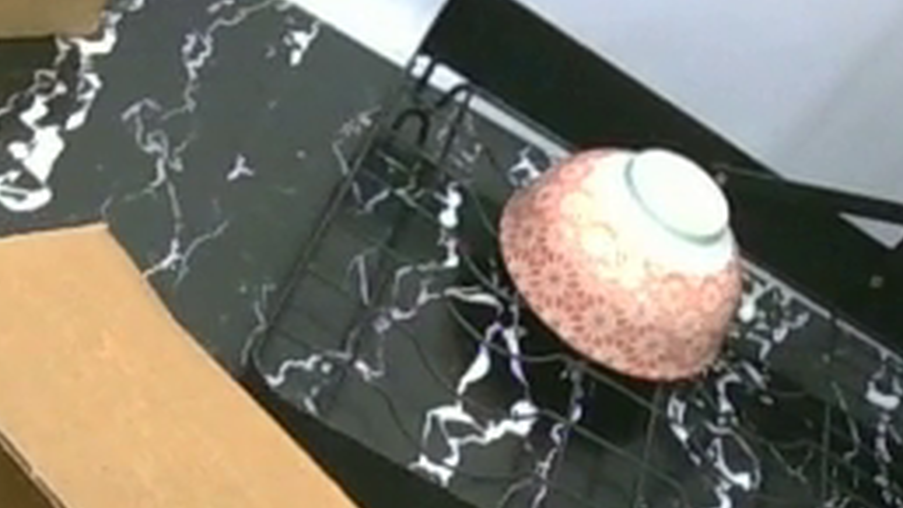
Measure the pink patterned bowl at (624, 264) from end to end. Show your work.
Real size ≈ 10.2 cm
Opposite edges: (505, 266), (740, 266)
Apparent size = 740 - 505 = 235 px
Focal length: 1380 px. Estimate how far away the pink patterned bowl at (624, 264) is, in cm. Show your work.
Distance from the camera = focal length · real size / apparent size = 1380 · 10.2 / 235 = 59.9 cm
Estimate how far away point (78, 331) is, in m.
0.225
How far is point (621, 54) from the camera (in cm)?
69.2
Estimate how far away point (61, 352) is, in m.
0.219
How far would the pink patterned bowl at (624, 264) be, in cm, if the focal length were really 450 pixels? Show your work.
Distance from the camera = focal length · real size / apparent size = 450 · 10.2 / 235 = 19.5 cm
